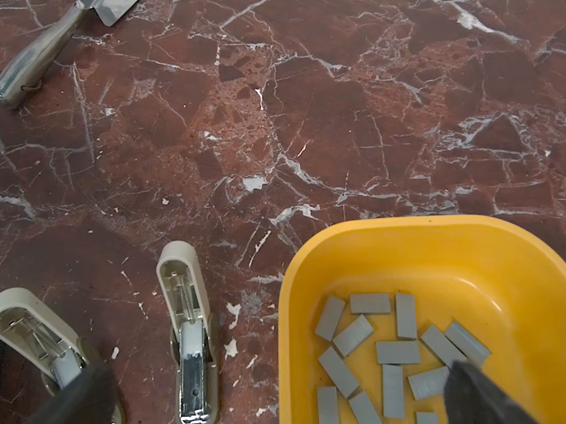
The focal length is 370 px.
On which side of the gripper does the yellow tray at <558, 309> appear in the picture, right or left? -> Right.
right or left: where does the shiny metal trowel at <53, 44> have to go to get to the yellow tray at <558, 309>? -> Right.
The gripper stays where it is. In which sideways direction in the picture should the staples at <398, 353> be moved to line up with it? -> Left.
